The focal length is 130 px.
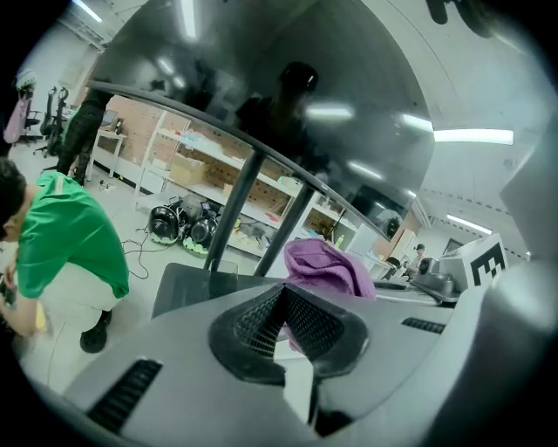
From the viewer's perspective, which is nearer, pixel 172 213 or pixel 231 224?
pixel 231 224

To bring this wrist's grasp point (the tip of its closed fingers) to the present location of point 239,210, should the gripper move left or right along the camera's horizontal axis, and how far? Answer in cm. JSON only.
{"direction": "left", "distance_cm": 12.6}

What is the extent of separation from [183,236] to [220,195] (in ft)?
2.00

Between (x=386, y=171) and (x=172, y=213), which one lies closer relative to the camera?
(x=386, y=171)

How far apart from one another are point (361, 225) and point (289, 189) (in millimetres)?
1301

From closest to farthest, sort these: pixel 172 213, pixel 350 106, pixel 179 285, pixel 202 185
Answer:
pixel 350 106, pixel 179 285, pixel 172 213, pixel 202 185

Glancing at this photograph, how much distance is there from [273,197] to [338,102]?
6.127ft

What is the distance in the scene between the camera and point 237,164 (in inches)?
48.71

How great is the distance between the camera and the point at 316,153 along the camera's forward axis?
26.5 centimetres

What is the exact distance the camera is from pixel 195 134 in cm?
110.3

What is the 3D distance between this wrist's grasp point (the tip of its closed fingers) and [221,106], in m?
0.28

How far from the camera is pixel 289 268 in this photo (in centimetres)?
13.5

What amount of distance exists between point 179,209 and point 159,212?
245mm

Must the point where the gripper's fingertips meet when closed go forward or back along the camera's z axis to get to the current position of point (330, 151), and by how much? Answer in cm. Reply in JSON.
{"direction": "forward", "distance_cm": 16.3}

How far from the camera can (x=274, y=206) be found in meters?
2.12

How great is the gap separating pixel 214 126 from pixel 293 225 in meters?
0.37

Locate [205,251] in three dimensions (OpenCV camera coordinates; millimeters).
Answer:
(-733, 297, 1164)

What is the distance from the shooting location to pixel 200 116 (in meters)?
0.17

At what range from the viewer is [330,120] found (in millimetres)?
239

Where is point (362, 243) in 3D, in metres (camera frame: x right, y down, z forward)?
(1.360, 0.378, 1.983)

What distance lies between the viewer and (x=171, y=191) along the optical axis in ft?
5.51

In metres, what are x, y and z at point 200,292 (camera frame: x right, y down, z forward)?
(-0.215, 0.193, 0.294)

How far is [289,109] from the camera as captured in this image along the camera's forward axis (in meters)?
0.21

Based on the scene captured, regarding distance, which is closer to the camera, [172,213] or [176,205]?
[172,213]

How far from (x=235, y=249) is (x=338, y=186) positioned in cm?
164.2

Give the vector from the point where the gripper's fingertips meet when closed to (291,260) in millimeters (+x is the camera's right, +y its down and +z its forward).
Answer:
(3, -11, 25)

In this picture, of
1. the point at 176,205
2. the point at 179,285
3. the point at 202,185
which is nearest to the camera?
the point at 179,285
